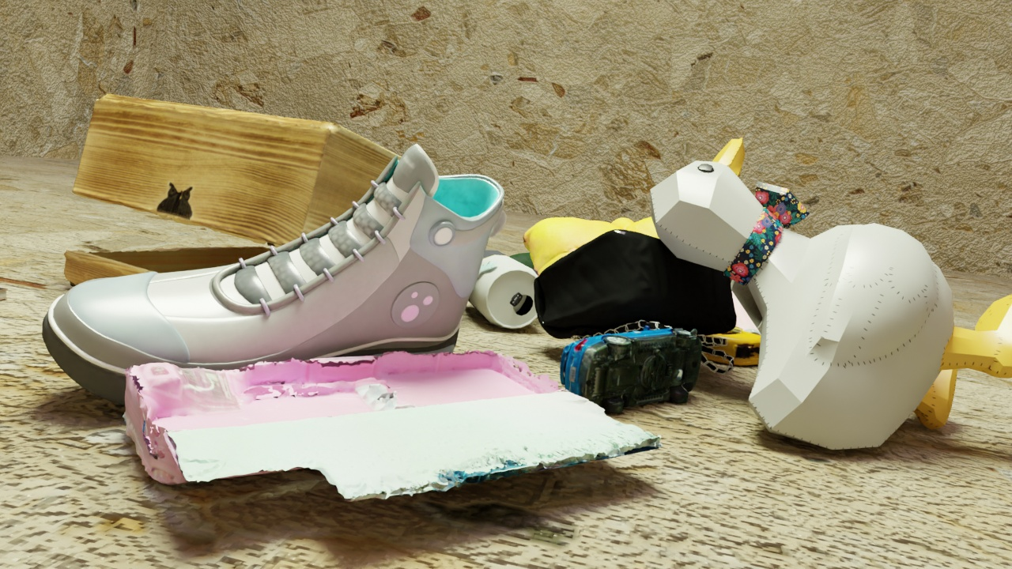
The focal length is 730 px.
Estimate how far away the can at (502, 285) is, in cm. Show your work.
Opposite edges: (502, 254), (502, 328)
Physical size ≈ 7.4 cm
Apparent size = 328 - 254 = 74 px
Distance = focal length × physical size / apparent size = 730 × 7.4 / 74 = 73.0 cm
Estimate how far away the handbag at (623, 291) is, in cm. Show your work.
Opposite edges: (535, 286), (728, 281)
Physical size ≈ 16.6 cm
Apparent size = √((728 - 535)² + (286 - 281)²) = 193 px
Distance = focal length × physical size / apparent size = 730 × 16.6 / 193 = 62.8 cm
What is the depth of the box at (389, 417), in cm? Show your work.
Opposite edges: (141, 458), (658, 438)
Physical size ≈ 26.0 cm
Apparent size = √((658 - 141)² + (458 - 438)²) = 517 px
Distance = focal length × physical size / apparent size = 730 × 26.0 / 517 = 36.7 cm
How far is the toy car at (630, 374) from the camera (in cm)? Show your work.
Opposite edges: (560, 380), (701, 357)
Physical size ≈ 10.1 cm
Apparent size = √((701 - 560)² + (380 - 357)²) = 143 px
Distance = focal length × physical size / apparent size = 730 × 10.1 / 143 = 51.6 cm
